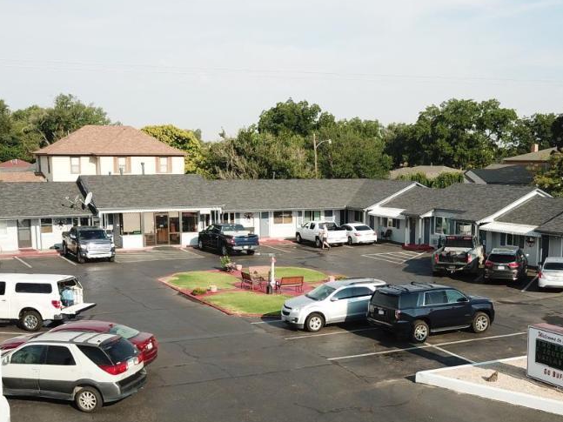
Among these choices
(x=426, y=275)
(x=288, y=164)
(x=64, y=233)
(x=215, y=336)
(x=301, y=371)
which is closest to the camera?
(x=301, y=371)

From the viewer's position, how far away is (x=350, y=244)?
49.5 meters

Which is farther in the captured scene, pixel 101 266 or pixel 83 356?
pixel 101 266

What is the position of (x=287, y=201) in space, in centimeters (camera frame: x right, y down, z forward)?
(51, -67, 5385)

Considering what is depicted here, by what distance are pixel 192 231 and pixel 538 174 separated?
92.6 feet

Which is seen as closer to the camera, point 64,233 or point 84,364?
point 84,364

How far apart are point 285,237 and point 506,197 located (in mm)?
17977

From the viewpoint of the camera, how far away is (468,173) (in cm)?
7564

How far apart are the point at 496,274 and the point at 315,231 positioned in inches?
699

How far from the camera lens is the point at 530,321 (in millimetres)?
25414

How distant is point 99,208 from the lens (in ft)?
156

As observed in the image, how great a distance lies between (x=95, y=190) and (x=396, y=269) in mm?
22329

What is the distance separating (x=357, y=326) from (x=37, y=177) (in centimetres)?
5839

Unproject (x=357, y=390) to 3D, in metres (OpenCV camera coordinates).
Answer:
(1.91, 4.53, 17.62)

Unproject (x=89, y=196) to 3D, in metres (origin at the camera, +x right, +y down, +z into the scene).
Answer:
(-12.73, -0.90, 48.95)

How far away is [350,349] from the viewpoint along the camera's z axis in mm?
21742

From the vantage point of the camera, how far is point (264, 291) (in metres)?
32.3

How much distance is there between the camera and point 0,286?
25.9 m

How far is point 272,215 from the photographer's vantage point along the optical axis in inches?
2119

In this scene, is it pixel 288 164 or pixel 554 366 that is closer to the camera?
pixel 554 366

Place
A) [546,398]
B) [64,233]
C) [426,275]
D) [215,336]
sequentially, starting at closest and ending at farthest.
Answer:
[546,398], [215,336], [426,275], [64,233]

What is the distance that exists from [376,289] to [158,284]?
13.9 metres

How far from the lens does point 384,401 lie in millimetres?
16689
